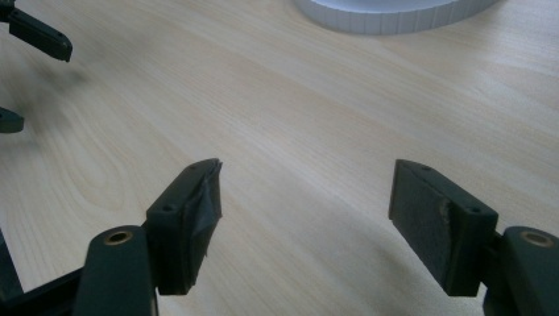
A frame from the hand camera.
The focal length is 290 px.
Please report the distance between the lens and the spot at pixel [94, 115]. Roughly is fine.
Its depth is about 217 mm.
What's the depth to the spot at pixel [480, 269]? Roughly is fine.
I'd say 70 mm.
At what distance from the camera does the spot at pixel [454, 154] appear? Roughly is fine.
137 mm or so.
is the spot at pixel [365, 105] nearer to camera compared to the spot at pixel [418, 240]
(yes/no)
no
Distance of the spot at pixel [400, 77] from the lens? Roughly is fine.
The camera is 169 mm from the spot at pixel [400, 77].
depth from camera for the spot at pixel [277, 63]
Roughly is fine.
Maybe 199 mm.
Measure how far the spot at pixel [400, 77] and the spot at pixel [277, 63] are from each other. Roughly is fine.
approx 81 mm
